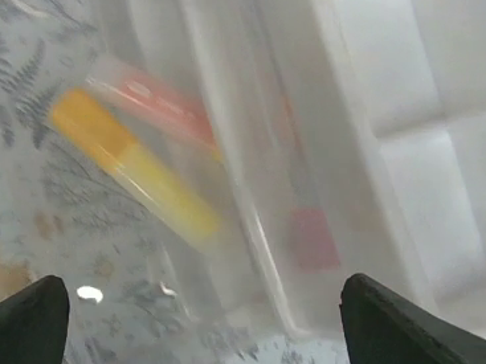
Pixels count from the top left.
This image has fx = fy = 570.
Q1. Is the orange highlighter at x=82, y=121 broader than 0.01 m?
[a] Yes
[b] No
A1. [a]

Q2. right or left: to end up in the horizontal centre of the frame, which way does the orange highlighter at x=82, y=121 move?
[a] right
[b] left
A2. [a]

